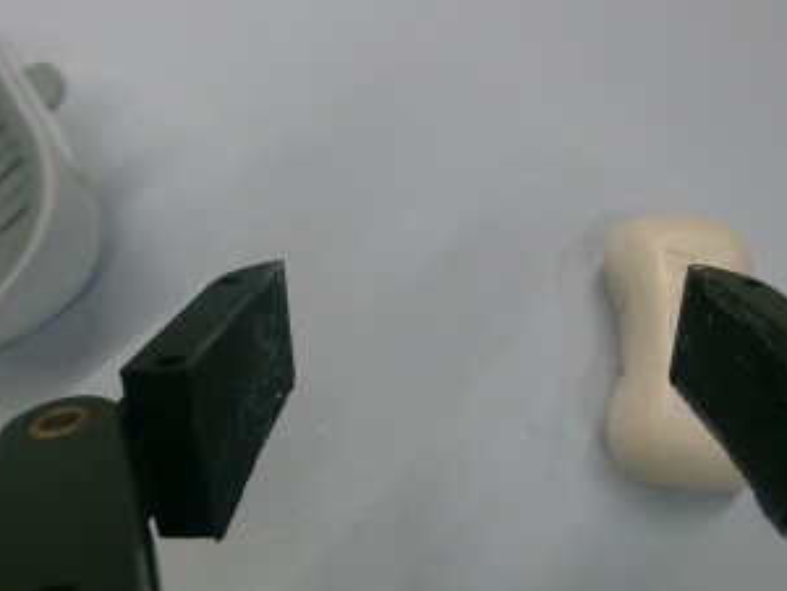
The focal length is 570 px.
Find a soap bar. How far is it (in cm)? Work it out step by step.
Position in the image: (652, 341)
Opposite edges: (669, 484), (679, 214)
Span in pixels = sqrt((679 - 669)**2 + (484 - 214)**2) = 270 px
Real span ~ 8.9 cm
Distance = focal length * real span / span in pixels = 570 * 8.9 / 270 = 18.8 cm
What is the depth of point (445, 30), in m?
0.258
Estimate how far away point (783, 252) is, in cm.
22.4
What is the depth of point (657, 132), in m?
0.242
